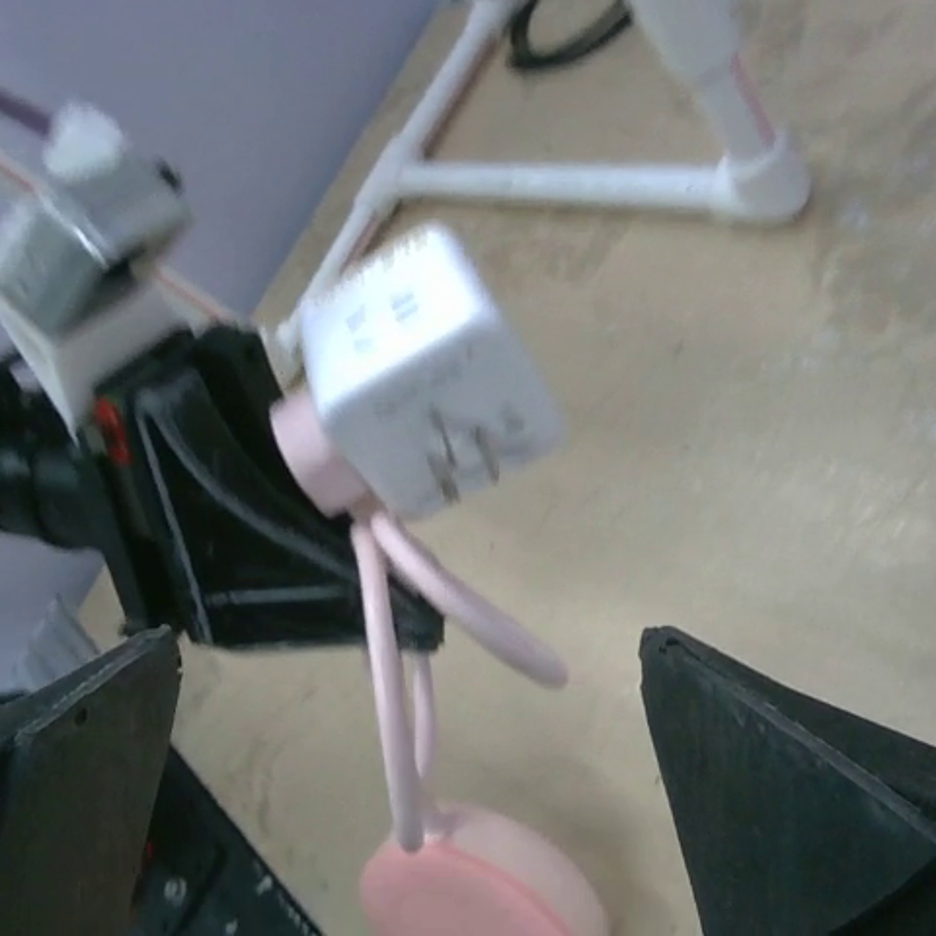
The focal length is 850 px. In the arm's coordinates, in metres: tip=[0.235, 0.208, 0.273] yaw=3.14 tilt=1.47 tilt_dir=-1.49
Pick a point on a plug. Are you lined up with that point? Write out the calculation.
Plug: at (437, 414)
Where the gripper would land, going straight down: (852, 862)
Error right in the picture ≈ -0.016 m
Error up in the picture ≈ 0.078 m
Picture right, in the arm's axes = (cos(yaw), sin(yaw)) = (cos(3.14), sin(3.14)) = (-1.000, 0.002)
Picture up, in the arm's axes = (-sin(yaw), cos(yaw)) = (-0.002, -1.000)
Move = error right * picture right + error up * picture up = -0.016 * (-1.000, 0.002) + 0.078 * (-0.002, -1.000) = (0.016, -0.078) m
Goal = tip + move = (0.235, 0.208) + (0.016, -0.078) = (0.251, 0.130) m
Distance to move = sqrt(0.016^2 + (-0.078)^2) = 0.080 m
Lined up (within 0.02 m)? 0.080 >= 0.02, so no
